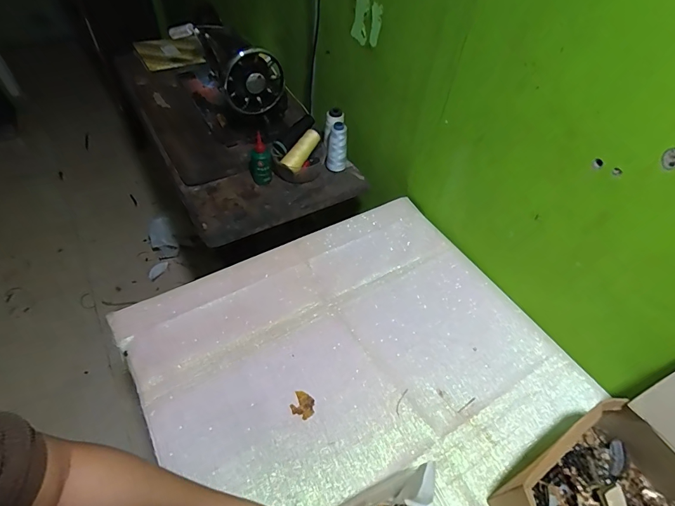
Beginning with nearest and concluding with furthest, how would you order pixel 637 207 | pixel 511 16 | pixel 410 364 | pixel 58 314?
pixel 637 207, pixel 511 16, pixel 410 364, pixel 58 314

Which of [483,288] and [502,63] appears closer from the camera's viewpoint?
[502,63]

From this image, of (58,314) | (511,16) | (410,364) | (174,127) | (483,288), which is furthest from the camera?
(58,314)

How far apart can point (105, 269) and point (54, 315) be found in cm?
28.1

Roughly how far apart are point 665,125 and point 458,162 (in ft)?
0.993

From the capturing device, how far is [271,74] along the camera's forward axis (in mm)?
803

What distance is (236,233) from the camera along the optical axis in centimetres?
77.8

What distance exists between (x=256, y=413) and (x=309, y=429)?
78mm

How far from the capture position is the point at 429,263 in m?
0.746

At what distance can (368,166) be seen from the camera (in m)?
0.916

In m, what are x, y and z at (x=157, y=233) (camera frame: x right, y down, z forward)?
(-0.719, -0.077, 1.544)

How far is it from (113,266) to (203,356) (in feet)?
4.192

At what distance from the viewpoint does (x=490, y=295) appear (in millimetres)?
702

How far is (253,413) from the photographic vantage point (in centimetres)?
55.1

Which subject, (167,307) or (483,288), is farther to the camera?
(483,288)

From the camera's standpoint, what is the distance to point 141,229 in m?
1.573

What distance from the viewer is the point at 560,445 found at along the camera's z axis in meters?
0.443

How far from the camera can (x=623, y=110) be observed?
44.3cm

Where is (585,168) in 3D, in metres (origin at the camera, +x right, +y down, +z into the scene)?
(0.318, -0.108, 0.498)

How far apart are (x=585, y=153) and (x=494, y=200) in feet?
0.571

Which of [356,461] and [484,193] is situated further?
[484,193]

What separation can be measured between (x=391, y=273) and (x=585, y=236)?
31.3cm

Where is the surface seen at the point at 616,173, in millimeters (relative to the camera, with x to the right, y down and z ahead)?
(337, -96, 469)
